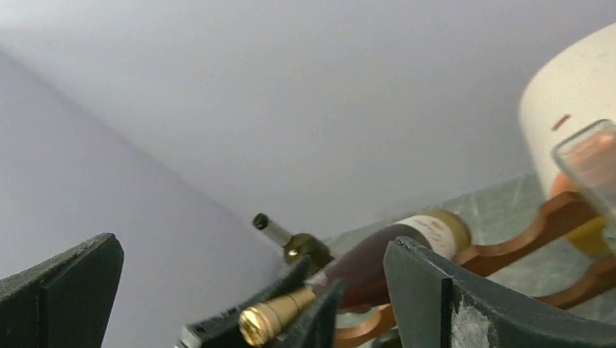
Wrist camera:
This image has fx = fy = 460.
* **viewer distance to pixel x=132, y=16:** 78.8 centimetres
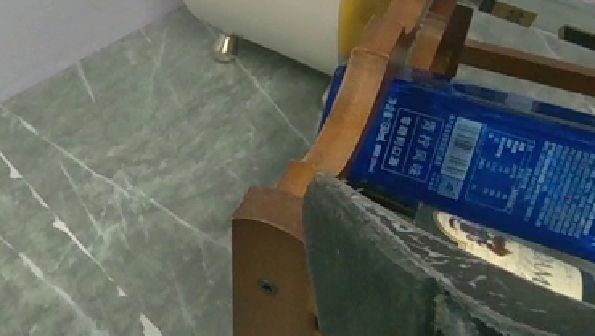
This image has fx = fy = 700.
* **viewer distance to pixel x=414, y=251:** 10.7 centimetres
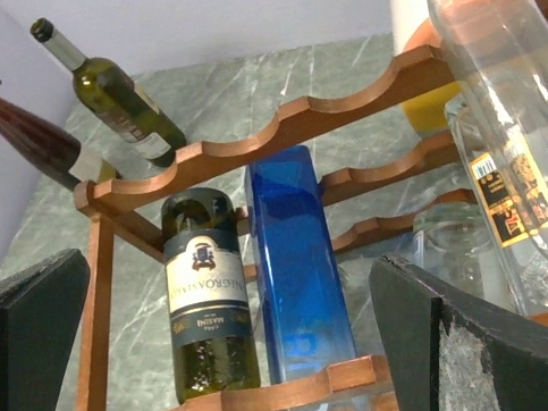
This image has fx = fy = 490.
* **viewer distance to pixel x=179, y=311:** 42.7 centimetres
